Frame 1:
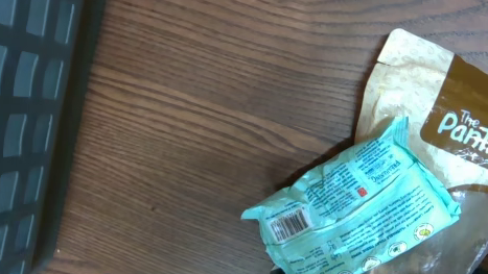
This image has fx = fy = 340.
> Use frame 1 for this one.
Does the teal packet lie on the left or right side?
right
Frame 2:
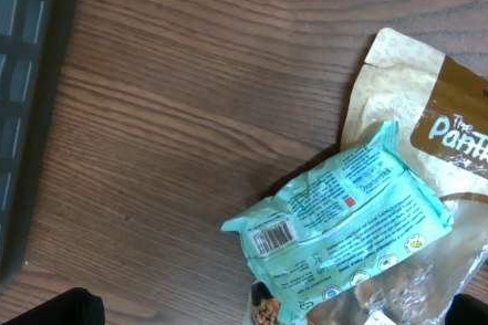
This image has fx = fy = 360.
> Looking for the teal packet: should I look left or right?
right
